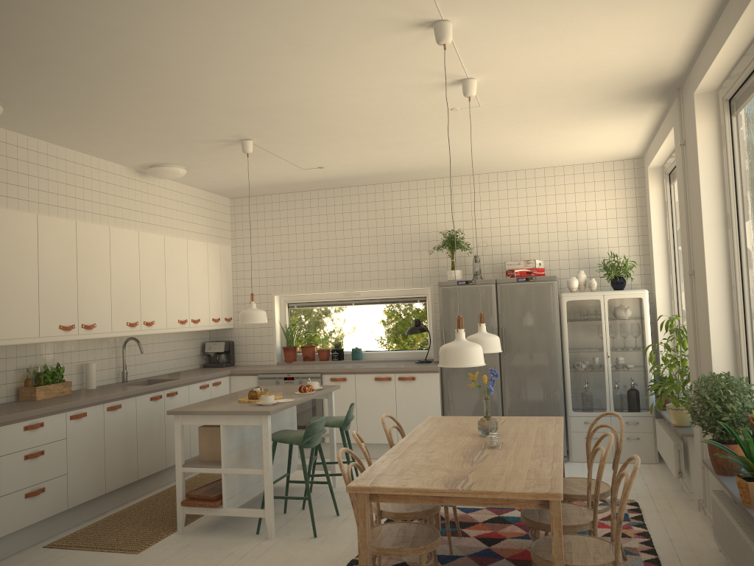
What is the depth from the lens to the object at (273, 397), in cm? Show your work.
Edges: (238, 400), (282, 398)
Physical size across the line of sight ≈ 33.8 cm
Size in the image = √((282 - 238)² + (400 - 398)²) = 44 px
Focal length ≈ 650 px
Distance from the camera = focal length · physical size / size in the image = 650 · 33.8 / 44 = 499.3 cm
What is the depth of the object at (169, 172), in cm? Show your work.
Edges: (146, 171), (186, 171)
Physical size across the line of sight ≈ 36.9 cm
Size in the image = 186 - 146 = 40 px
Distance from the camera = focal length · physical size / size in the image = 650 · 36.9 / 40 = 599.6 cm
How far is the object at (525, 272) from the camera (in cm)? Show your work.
Edges: (505, 274), (544, 272)
Physical size across the line of sight ≈ 38.9 cm
Size in the image = √((544 - 505)² + (274 - 272)²) = 39 px
Distance from the camera = focal length · physical size / size in the image = 650 · 38.9 / 39 = 648.3 cm
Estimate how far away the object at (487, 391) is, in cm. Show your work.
Edges: (489, 368), (492, 437)
Physical size across the line of sight ≈ 39.8 cm
Size in the image = √((492 - 489)² + (437 - 368)²) = 69 px
Distance from the camera = focal length · physical size / size in the image = 650 · 39.8 / 69 = 374.9 cm
